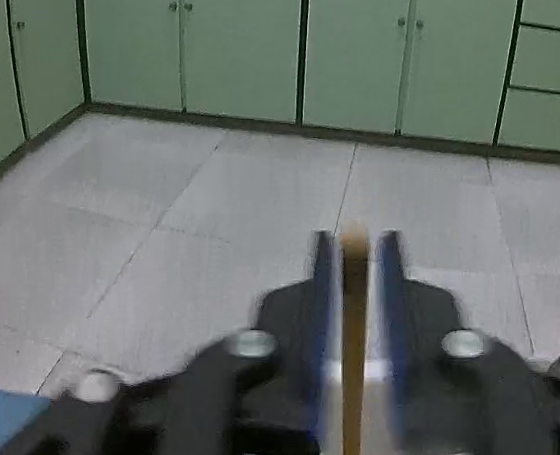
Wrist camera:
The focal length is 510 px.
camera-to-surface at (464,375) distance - 0.07 meters
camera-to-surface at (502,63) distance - 1.52 meters
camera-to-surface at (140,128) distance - 1.90 meters
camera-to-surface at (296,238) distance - 1.35 meters
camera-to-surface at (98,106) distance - 2.01 meters
